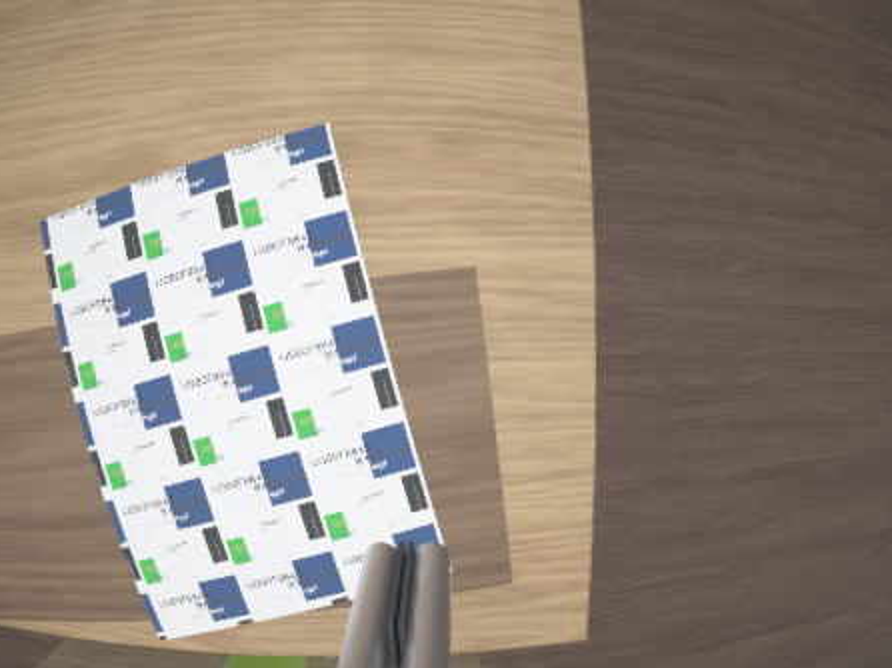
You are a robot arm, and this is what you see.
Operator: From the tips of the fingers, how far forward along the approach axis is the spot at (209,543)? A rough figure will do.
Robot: Roughly 210 mm ahead of the tips.
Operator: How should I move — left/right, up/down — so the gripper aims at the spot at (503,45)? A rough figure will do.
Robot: 43 mm to the right and 186 mm up should do it.
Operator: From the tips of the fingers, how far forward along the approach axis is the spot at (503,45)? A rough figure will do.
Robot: 307 mm in the pointing direction.
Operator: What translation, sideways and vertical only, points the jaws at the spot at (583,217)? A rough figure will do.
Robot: Translate 93 mm to the right and 66 mm up.
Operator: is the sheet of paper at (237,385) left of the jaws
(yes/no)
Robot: Yes.
